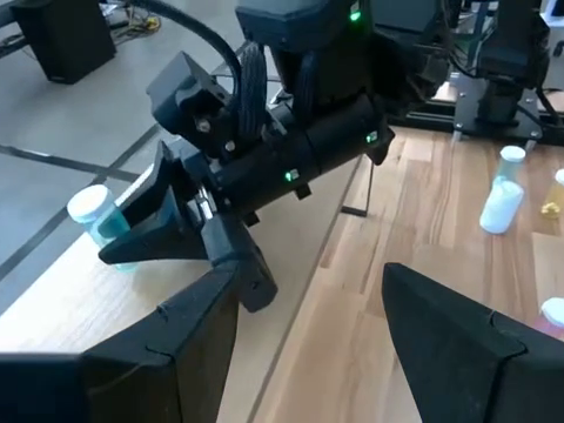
Shift needed to aim at the white cap at x=561, y=311, excluding any forward motion?
[1] 229 mm to the right, 135 mm down
[2] 229 mm to the right, 135 mm up
[3] 229 mm to the left, 135 mm up
[4] 229 mm to the left, 135 mm down
Answer: 1
What's the camera depth reading for the bottle at x=94, y=210?
[1] 385 mm
[2] 228 mm
Answer: 2
Would the gripper have to move left or right to meet the bottle at x=94, y=210?
[1] left
[2] right
Answer: 1
What is the remaining forward travel for the fingers to reach the white cap at x=561, y=311?
[1] 91 mm
[2] 182 mm
Answer: 2
